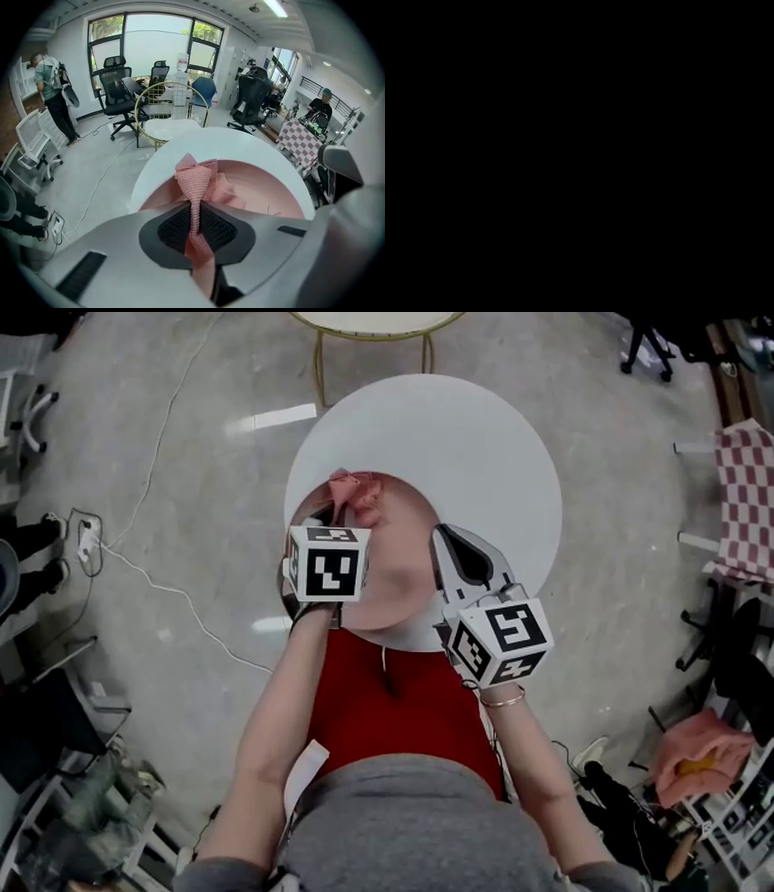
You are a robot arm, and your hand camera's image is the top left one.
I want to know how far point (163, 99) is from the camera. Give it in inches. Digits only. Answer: 82.0
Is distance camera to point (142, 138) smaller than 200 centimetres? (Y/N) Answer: Y
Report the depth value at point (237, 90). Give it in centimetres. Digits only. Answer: 217.1
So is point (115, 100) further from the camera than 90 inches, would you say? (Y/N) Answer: N
